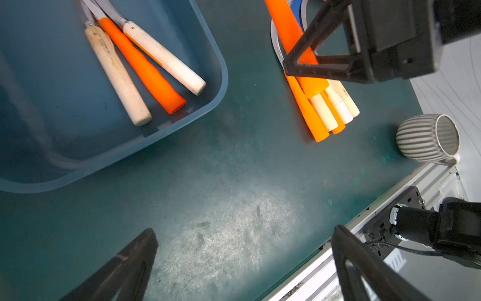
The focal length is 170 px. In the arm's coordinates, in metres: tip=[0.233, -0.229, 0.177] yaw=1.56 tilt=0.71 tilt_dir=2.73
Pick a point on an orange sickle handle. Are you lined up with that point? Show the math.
Orange sickle handle: pixel (171, 100)
Going straight down, the gripper lands at: (203, 202)
Offset right in the image: about -0.052 m
Offset up in the image: about 0.137 m
Image right, in the arm's axes = (cos(yaw), sin(yaw)) = (cos(1.56), sin(1.56)) = (0.011, 1.000)
Image up, in the arm's axes = (-sin(yaw), cos(yaw)) = (-1.000, 0.011)
Move = offset right * image right + offset up * image up = -0.052 * (0.011, 1.000) + 0.137 * (-1.000, 0.011) = (-0.138, -0.050) m
New position = tip + move = (0.233, -0.229) + (-0.138, -0.050) = (0.095, -0.279) m
Length of the move = sqrt((-0.138)^2 + (-0.050)^2) = 0.147 m
Lined up (within 0.02 m)? 0.147 >= 0.02, so no
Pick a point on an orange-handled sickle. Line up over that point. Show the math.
Orange-handled sickle: pixel (319, 132)
Going straight down, the gripper lands at: (203, 202)
Offset right in the image: about 0.210 m
Offset up in the image: about 0.114 m
Image right, in the arm's axes = (cos(yaw), sin(yaw)) = (cos(1.56), sin(1.56)) = (0.011, 1.000)
Image up, in the arm's axes = (-sin(yaw), cos(yaw)) = (-1.000, 0.011)
Move = offset right * image right + offset up * image up = 0.210 * (0.011, 1.000) + 0.114 * (-1.000, 0.011) = (-0.112, 0.211) m
New position = tip + move = (0.233, -0.229) + (-0.112, 0.211) = (0.121, -0.018) m
Length of the move = sqrt((-0.112)^2 + 0.211^2) = 0.239 m
Lined up before the move (within 0.02 m)? 0.239 >= 0.02, so no
